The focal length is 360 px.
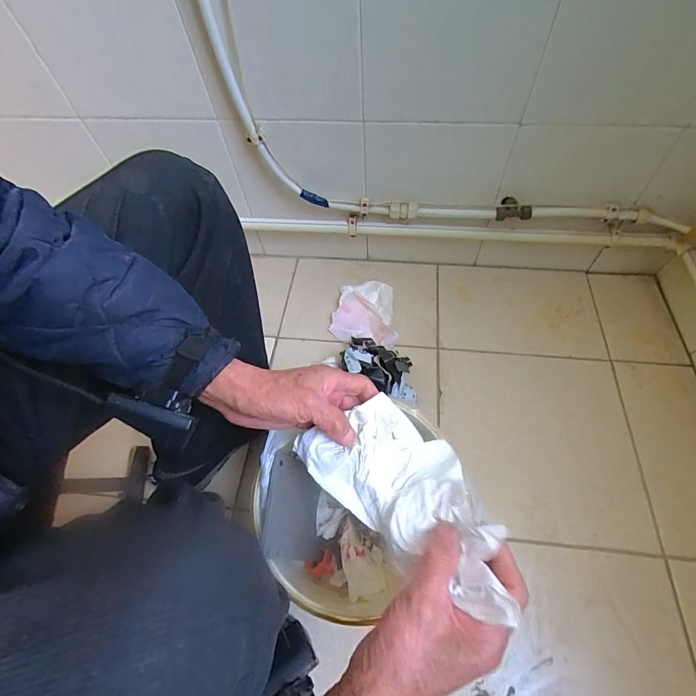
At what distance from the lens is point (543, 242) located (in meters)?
0.693

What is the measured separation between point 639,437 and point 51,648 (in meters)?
0.762

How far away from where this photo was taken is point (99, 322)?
29.6cm

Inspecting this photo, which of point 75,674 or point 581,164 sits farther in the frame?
point 581,164

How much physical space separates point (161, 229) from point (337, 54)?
14.42 inches

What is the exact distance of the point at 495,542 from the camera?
0.251 metres

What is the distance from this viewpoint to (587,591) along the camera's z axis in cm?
49.8

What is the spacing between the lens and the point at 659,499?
21.50 inches

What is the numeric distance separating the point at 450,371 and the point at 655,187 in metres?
0.449

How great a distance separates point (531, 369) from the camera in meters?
0.672

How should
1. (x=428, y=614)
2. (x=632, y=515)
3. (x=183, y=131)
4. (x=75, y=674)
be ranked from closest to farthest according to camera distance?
(x=75, y=674)
(x=428, y=614)
(x=632, y=515)
(x=183, y=131)

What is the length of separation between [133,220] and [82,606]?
0.295m

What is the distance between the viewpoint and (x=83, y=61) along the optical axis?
576mm

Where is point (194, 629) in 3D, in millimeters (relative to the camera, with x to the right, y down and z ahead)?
(-68, 126, 165)

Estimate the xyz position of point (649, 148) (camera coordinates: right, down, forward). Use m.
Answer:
(0.458, -0.302, 0.532)

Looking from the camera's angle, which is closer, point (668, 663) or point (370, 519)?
point (370, 519)

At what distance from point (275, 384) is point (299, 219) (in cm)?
50.4

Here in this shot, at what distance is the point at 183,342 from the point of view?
0.312 metres

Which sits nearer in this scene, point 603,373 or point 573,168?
point 573,168

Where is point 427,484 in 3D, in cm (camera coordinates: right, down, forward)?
(7.0, 12.0, 31.4)

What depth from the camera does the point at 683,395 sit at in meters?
0.621

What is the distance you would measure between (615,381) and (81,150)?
3.522 feet

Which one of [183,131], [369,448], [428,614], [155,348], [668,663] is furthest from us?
[183,131]
